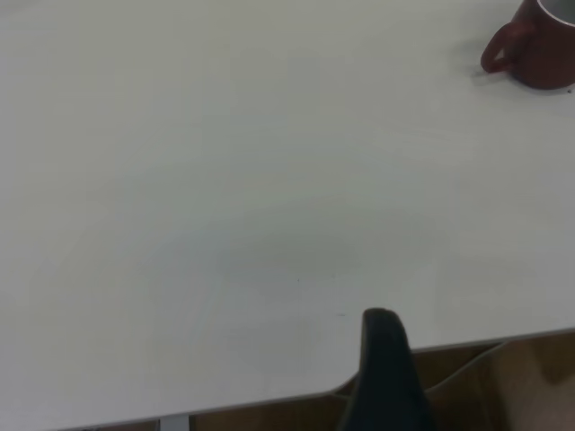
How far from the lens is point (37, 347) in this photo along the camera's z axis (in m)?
0.467

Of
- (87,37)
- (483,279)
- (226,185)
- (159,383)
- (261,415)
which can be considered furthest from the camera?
(261,415)

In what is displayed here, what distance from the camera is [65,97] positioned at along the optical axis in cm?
57.8

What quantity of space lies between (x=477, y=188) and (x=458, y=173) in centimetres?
2.3

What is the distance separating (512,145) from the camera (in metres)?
0.551

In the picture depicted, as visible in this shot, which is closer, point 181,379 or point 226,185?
point 181,379

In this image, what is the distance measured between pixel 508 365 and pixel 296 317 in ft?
3.054

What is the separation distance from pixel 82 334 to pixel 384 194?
0.299 m

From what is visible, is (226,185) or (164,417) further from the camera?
(226,185)

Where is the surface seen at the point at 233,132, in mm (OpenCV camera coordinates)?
(-62, -91, 559)

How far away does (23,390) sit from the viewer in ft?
1.485

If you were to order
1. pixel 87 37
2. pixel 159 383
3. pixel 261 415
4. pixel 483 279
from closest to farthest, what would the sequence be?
pixel 159 383
pixel 483 279
pixel 87 37
pixel 261 415

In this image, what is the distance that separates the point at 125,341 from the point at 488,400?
0.980 m

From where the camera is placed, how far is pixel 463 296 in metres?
0.484

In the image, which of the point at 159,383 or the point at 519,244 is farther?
the point at 519,244

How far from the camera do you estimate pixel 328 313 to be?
1.569ft

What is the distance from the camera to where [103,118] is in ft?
1.859

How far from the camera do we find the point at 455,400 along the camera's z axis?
121.2 centimetres

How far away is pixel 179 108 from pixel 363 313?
0.940 feet

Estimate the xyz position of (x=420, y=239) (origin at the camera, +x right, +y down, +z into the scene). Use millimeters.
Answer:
(116, 16, 508)

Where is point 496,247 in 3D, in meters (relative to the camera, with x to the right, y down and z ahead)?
(0.184, 0.023, 0.504)

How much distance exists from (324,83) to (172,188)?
7.72 inches

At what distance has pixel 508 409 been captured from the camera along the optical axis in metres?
1.205
